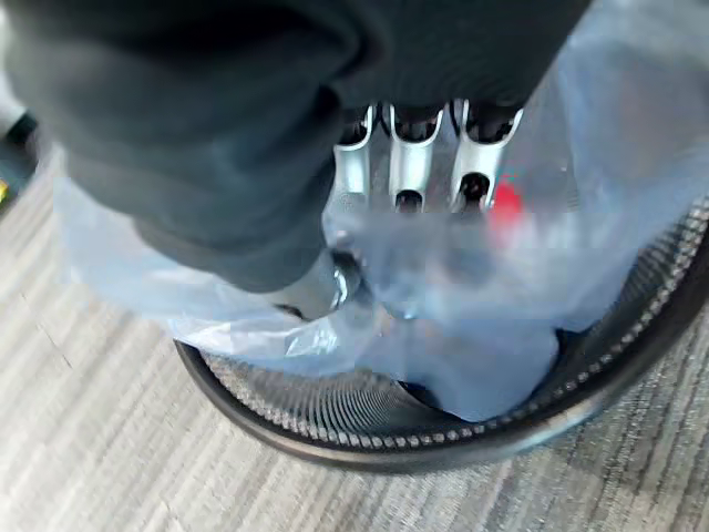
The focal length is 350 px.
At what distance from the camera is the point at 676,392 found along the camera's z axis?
0.761ft

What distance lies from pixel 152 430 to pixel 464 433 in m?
0.376

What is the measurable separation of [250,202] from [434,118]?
0.238 feet

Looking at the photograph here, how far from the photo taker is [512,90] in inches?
2.64

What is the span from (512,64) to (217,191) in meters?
0.057

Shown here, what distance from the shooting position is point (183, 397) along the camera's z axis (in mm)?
383

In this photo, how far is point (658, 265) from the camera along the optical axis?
0.166 metres

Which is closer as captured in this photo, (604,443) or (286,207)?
(286,207)

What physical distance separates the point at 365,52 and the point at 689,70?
0.551 ft

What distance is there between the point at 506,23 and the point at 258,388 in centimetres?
16.1

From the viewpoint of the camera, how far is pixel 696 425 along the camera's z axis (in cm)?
22.3

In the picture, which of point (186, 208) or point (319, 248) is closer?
point (186, 208)

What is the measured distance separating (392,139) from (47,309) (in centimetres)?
63.3

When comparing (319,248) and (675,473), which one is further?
(675,473)

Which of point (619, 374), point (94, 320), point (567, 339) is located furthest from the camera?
point (94, 320)

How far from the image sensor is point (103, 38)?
0.042m

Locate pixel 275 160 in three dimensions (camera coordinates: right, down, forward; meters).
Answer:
(-0.011, -0.022, 0.062)

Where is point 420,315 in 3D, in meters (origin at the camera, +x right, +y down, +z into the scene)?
(0.035, 0.014, 0.150)

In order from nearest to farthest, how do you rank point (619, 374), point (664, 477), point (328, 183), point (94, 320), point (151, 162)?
point (151, 162) < point (328, 183) < point (619, 374) < point (664, 477) < point (94, 320)

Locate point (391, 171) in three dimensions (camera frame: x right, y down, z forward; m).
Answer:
(0.021, -0.044, 0.139)

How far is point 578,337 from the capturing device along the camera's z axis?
0.568ft

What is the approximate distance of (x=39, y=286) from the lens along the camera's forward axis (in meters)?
0.571

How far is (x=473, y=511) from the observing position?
0.820ft
